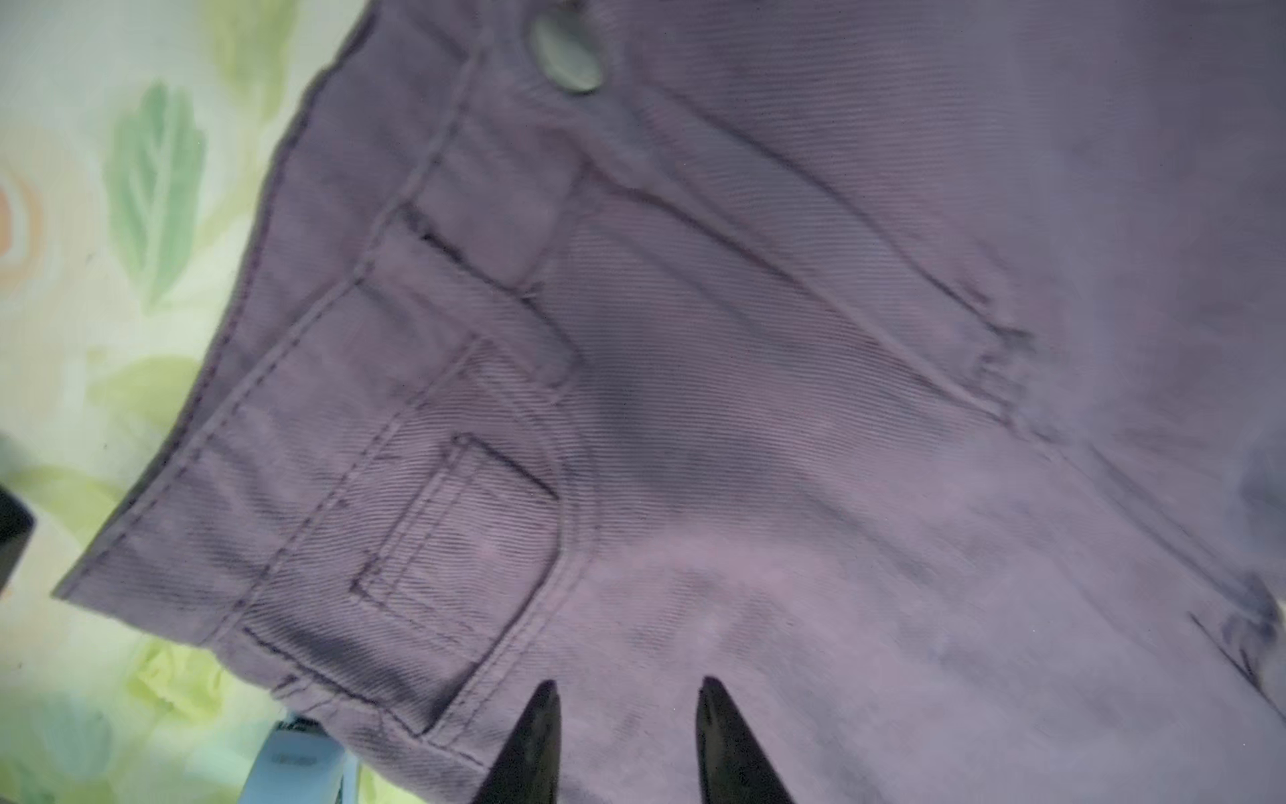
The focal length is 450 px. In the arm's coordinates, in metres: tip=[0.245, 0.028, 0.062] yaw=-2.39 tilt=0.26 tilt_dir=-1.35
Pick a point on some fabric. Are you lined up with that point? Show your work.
Fabric: pixel (770, 366)
Going straight down, the gripper lands at: (601, 556)
Error right in the image ≈ 0.053 m
Error up in the image ≈ 0.056 m
Image right, in the arm's axes = (cos(yaw), sin(yaw)) = (cos(-2.39), sin(-2.39)) = (-0.731, -0.683)
Image up, in the arm's axes = (-sin(yaw), cos(yaw)) = (0.683, -0.731)
Move = error right · image right + error up · image up = 0.053 · (-0.731, -0.683) + 0.056 · (0.683, -0.731) = (0.000, -0.077) m
New position = tip + move = (0.245, 0.028) + (0.000, -0.077) = (0.245, -0.049) m
Distance to move = √(0.000² + (-0.077)²) = 0.077 m
Lined up (within 0.02 m)? 0.077 ≥ 0.02, so no
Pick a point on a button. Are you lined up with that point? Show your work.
Button: pixel (560, 40)
Going straight down, the gripper lands at: (601, 556)
Error right in the image ≈ -0.008 m
Error up in the image ≈ 0.133 m
Image right, in the arm's axes = (cos(yaw), sin(yaw)) = (cos(-2.39), sin(-2.39)) = (-0.731, -0.683)
Image up, in the arm's axes = (-sin(yaw), cos(yaw)) = (0.683, -0.731)
Move = error right · image right + error up · image up = -0.008 · (-0.731, -0.683) + 0.133 · (0.683, -0.731) = (0.097, -0.092) m
New position = tip + move = (0.245, 0.028) + (0.097, -0.092) = (0.342, -0.064) m
Distance to move = √(0.097² + (-0.092)²) = 0.134 m
Lined up (within 0.02 m)? 0.134 ≥ 0.02, so no
